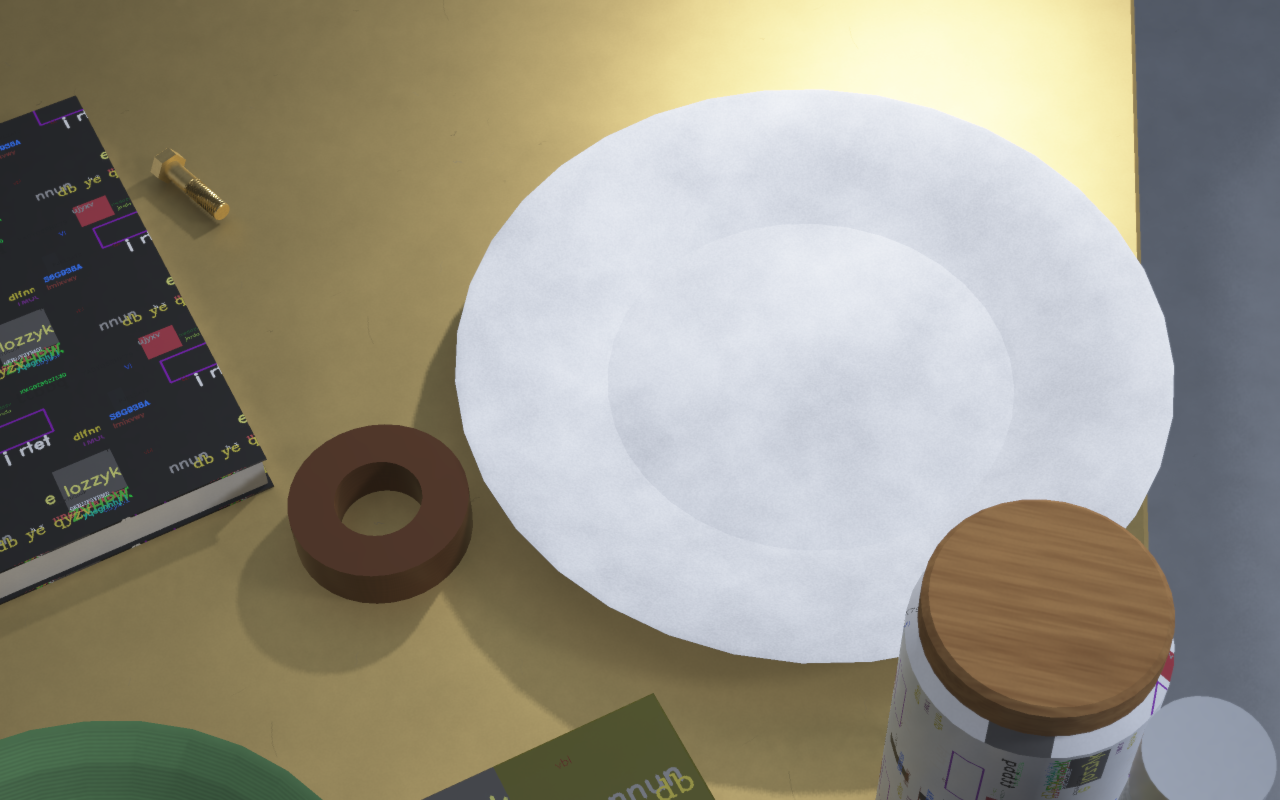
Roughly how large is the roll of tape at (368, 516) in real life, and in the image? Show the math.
Physical size: about 6.4 cm
Edge pixels: (293, 535), (468, 492)
Size in pixels = sqrt((468 - 293)^2 + (535 - 492)^2) = 180 px
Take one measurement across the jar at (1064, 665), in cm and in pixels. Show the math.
Physical size: about 7.5 cm
Edge pixels: (902, 639), (1169, 683)
Size in pixels = sqrt((1169 - 902)^2 + (683 - 639)^2) = 271 px
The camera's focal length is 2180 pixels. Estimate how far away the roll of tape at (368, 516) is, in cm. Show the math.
Distance from the camera = focal length * physical size / size in pixels = 2180 * 6.4 / 180 = 77.5 cm
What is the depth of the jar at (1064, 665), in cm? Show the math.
Distance from the camera = focal length * physical size / size in pixels = 2180 * 7.5 / 271 = 60.3 cm
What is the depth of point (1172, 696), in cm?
163.7
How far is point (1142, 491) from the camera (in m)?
0.781
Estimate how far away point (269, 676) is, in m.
0.768
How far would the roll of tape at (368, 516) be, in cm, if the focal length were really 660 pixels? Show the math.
Distance from the camera = focal length * physical size / size in pixels = 660 * 6.4 / 180 = 23.5 cm
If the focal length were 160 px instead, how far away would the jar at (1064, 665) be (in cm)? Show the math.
Distance from the camera = focal length * physical size / size in pixels = 160 * 7.5 / 271 = 4.4 cm
